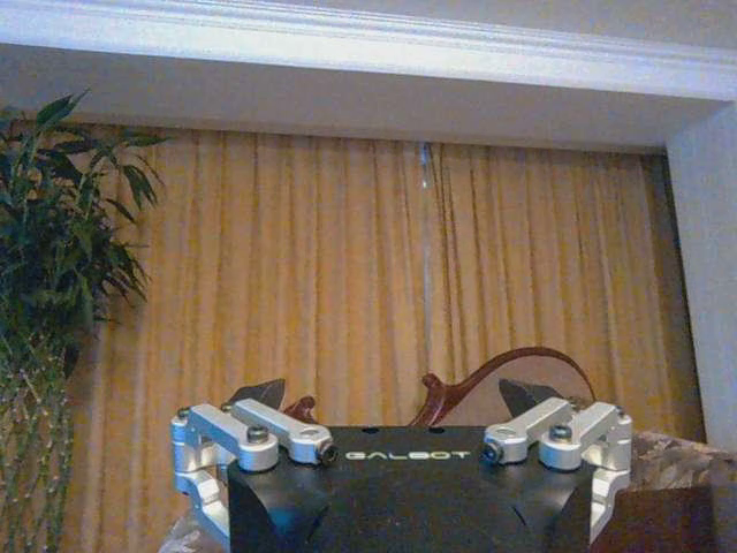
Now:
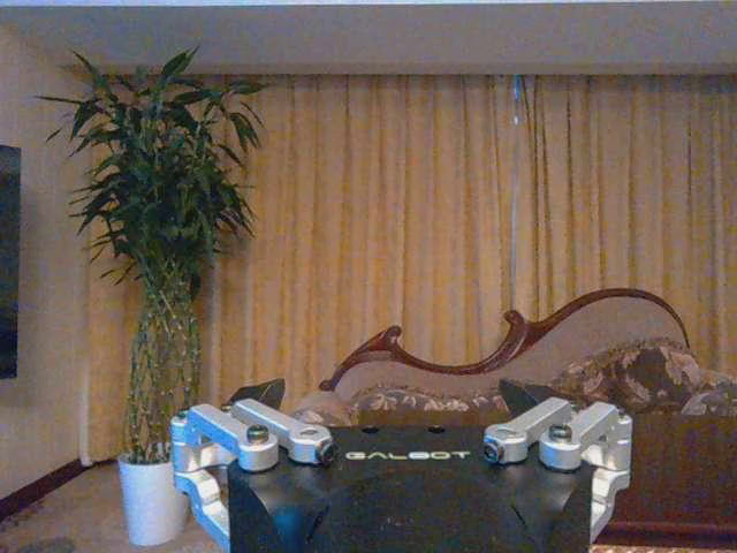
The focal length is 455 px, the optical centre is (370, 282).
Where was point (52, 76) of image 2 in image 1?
out of view
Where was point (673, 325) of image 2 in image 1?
[580, 382]
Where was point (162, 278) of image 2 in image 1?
[26, 352]
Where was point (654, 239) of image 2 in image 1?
[555, 297]
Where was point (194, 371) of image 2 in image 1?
[62, 466]
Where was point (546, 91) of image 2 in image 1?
[450, 158]
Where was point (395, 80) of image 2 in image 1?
[306, 140]
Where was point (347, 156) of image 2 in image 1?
[255, 214]
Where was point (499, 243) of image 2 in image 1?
[413, 304]
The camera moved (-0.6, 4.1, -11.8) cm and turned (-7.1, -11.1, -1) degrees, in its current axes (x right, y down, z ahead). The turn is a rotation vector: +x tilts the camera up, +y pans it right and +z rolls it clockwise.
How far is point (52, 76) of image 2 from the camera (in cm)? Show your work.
Match in image 1: out of view, so can't triangulate
Depth ≈ 238.3 cm
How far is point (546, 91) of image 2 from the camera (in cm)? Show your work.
Match in image 1: (450, 158)
Lens distortion: small
Without the rotation = (450, 158) rotated by (7.1, 11.1, 1) degrees = (554, 88)
Parallax in x = 554 - 546 = 8 px, too small to triangulate
Depth ≈ 267.8 cm
